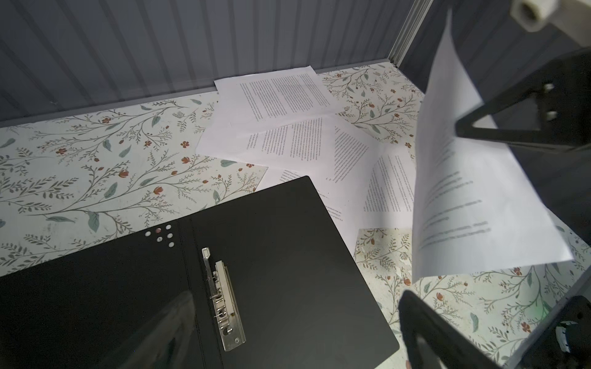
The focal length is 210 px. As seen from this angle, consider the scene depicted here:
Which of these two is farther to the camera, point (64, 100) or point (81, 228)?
point (64, 100)

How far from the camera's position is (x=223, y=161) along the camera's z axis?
1.404ft

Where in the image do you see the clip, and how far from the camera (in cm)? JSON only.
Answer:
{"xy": [224, 300], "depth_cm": 28.6}

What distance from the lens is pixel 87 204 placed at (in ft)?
1.14

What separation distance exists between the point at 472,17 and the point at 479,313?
687 mm

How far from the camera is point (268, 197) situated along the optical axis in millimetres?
399

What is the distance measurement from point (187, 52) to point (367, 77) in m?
0.52

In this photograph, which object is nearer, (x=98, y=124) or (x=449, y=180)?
(x=449, y=180)

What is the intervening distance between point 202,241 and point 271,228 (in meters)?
0.12

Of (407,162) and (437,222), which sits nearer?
(437,222)

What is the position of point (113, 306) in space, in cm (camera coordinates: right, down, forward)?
(-24.9, 15.5, 28.2)

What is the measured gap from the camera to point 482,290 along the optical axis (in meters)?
0.37

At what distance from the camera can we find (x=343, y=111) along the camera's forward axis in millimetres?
563

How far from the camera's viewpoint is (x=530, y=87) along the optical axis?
0.17 m

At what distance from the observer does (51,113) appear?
437 mm

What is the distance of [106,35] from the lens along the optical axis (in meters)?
0.40

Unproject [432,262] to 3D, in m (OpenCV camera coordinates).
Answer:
(0.147, 0.078, 0.223)

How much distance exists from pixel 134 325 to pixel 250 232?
187 mm
